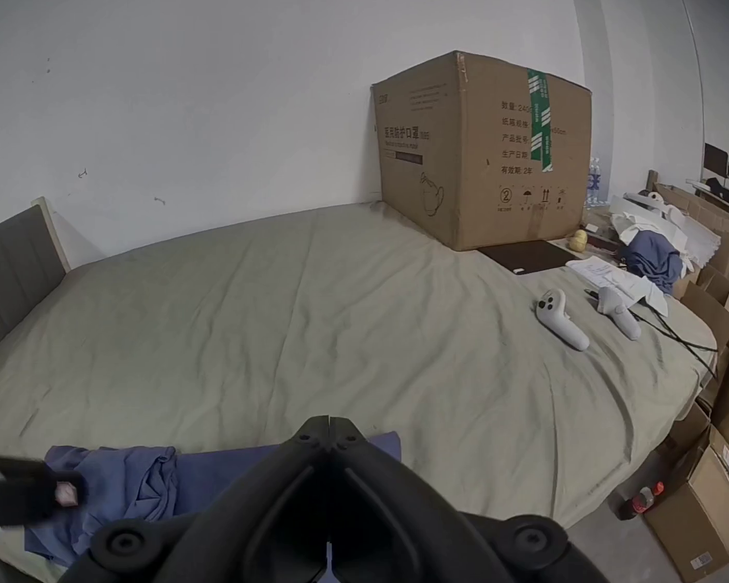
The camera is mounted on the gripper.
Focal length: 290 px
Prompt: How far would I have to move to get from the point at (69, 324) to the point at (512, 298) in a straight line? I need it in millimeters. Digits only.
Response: 1050

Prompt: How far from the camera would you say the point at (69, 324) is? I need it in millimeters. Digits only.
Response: 497

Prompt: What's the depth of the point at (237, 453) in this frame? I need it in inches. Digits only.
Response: 10.6

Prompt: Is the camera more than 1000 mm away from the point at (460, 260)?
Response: nope

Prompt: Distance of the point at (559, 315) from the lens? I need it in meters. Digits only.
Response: 0.438

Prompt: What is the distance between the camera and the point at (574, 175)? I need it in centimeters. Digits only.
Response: 72.7

